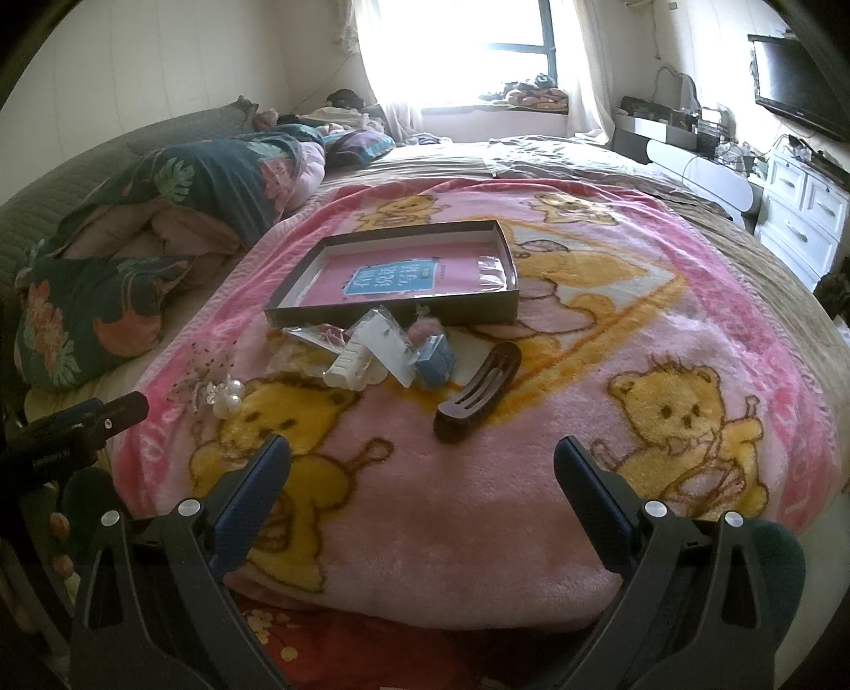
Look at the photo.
The breadth of the brown hair clip at <477, 391> is about three centimetres.
Depth comparison of the pink blanket at <478, 531> and the brown hair clip at <477, 391>: the farther is the brown hair clip.
The pink blanket at <478, 531> and the brown hair clip at <477, 391> sit about eleven centimetres from each other.
